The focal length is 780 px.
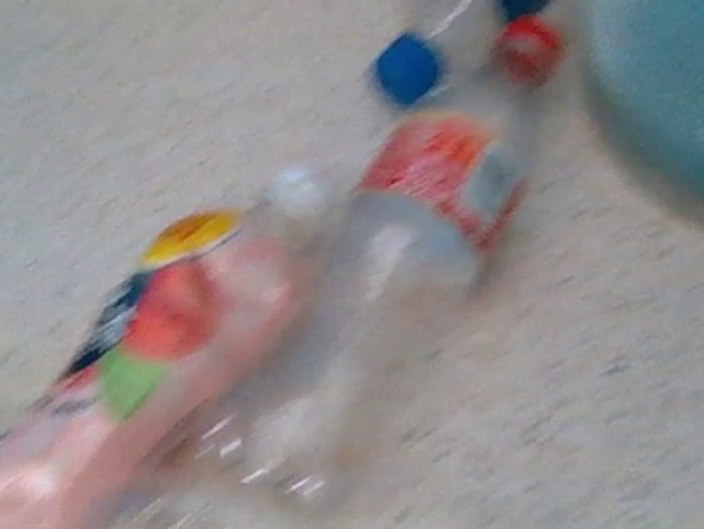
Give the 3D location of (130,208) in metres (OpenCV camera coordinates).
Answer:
(-0.115, -0.029, 0.407)

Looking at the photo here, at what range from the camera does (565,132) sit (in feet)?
1.244

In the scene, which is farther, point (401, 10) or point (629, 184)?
point (401, 10)

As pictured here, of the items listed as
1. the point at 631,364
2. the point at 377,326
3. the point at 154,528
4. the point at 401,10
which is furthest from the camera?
the point at 401,10

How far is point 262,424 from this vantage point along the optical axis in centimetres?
27.9

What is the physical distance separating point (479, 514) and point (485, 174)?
130 millimetres

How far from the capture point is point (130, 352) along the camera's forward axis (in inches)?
11.02

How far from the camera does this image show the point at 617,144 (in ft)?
1.169

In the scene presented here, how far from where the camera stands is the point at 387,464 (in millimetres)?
303

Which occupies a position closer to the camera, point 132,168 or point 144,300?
point 144,300

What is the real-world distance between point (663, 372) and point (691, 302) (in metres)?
0.035

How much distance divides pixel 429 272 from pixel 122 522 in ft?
0.461

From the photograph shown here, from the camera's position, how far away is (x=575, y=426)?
0.298m

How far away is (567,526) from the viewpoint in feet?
0.911

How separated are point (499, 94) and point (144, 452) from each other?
0.686 feet

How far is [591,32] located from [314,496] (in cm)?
22.9

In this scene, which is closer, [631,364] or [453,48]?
[631,364]

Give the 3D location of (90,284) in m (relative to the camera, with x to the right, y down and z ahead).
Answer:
(-0.129, 0.010, 0.384)

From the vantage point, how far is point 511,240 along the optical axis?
35.1 cm

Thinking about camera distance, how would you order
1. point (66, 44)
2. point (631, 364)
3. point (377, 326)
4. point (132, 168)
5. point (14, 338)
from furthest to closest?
point (66, 44) > point (132, 168) > point (14, 338) > point (631, 364) > point (377, 326)

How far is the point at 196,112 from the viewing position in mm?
439

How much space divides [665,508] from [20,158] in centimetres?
37.6

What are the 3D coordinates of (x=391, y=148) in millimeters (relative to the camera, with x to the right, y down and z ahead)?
(16, -46, 317)
